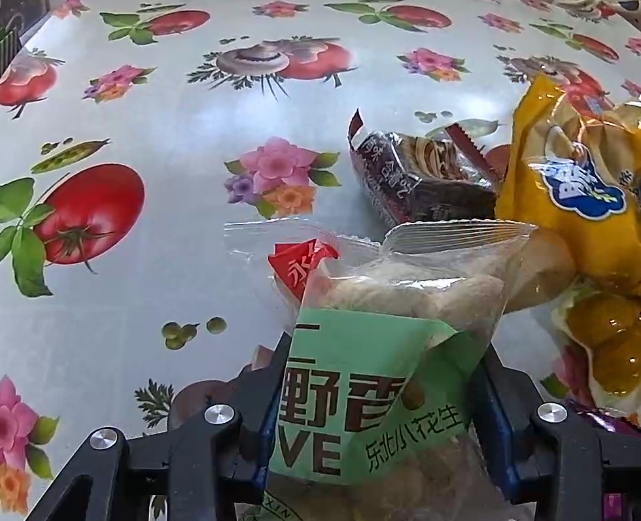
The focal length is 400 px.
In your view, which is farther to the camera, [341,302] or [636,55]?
[636,55]

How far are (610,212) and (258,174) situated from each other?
0.158 m

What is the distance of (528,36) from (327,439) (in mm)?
445

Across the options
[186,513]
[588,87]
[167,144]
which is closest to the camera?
[186,513]

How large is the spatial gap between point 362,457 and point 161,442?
0.142 ft

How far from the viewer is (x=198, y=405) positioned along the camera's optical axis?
0.428ft

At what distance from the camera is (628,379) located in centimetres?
12.1

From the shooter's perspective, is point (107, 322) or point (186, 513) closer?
point (186, 513)

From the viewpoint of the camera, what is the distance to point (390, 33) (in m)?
0.309

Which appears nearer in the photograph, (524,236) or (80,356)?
(524,236)

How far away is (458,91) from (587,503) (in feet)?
0.868

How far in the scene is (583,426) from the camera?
0.065 metres

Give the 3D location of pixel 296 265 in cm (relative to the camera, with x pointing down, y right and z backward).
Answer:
(0.1, -0.6, -9.6)

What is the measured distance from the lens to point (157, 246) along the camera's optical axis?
169mm

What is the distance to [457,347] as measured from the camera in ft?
0.283

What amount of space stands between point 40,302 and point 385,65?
0.874 ft

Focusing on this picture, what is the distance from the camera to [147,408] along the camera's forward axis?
5.07 inches

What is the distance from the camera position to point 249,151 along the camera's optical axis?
0.206 meters

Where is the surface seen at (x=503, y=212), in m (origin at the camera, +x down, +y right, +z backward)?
(-0.017, 0.065, -0.133)

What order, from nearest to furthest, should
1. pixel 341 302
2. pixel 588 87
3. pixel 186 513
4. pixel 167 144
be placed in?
pixel 186 513, pixel 341 302, pixel 167 144, pixel 588 87

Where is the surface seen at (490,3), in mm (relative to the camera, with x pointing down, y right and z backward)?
(-331, 209, -406)

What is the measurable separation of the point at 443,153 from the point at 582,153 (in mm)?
62

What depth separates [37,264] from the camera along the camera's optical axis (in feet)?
0.529
